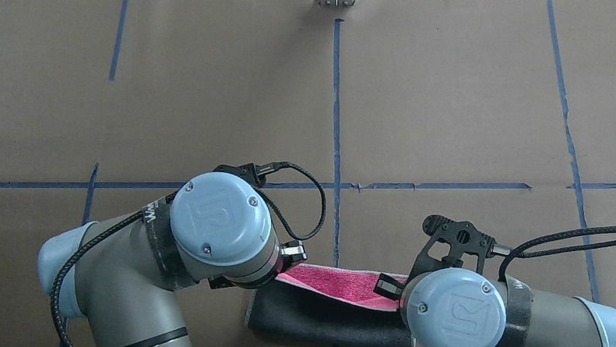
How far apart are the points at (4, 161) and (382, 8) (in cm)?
71.9
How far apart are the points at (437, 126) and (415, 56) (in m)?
0.150
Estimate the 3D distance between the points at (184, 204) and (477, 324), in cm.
25.6
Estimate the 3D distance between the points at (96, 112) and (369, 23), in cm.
51.5
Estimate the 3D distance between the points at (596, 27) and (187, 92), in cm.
76.5
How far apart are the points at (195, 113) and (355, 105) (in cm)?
27.8
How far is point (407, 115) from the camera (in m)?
0.944
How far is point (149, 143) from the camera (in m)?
0.924
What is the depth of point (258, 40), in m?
1.002
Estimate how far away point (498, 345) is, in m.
0.464
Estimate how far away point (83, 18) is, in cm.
102.3
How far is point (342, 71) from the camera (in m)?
0.977
